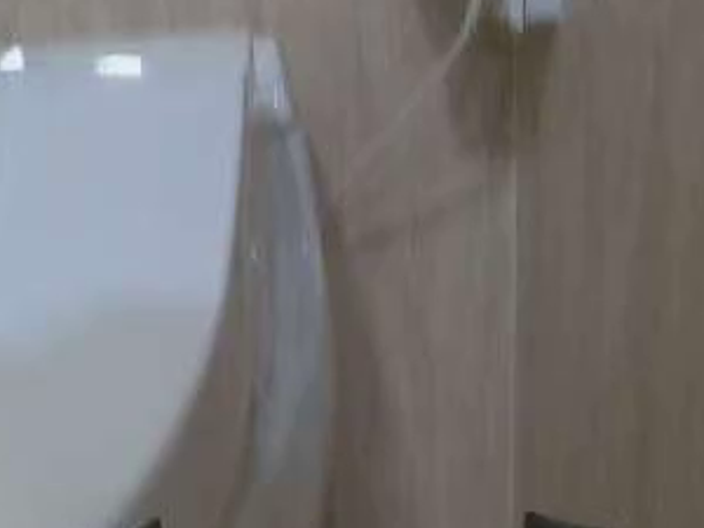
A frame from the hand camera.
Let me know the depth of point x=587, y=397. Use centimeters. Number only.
71.8
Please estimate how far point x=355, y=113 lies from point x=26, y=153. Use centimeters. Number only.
45.2
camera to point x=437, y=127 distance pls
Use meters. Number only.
0.902
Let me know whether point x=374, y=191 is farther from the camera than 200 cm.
no
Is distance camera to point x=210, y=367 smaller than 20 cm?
no
